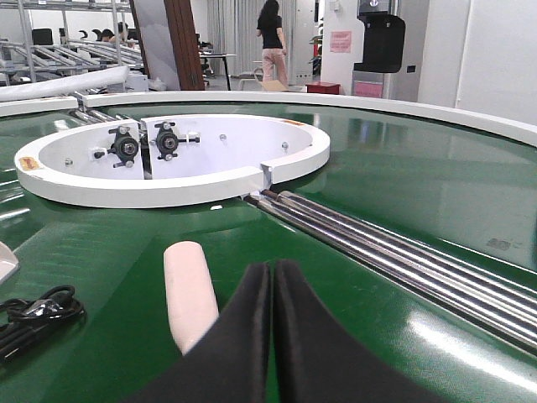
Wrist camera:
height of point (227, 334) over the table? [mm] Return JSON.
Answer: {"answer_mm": 196}
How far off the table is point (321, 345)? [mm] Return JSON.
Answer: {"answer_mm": 198}
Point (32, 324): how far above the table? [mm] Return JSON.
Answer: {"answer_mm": 18}
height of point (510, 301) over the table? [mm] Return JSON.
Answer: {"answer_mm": 0}
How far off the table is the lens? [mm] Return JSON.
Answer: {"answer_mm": 253}
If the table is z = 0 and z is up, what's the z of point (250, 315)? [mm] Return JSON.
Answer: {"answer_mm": 195}
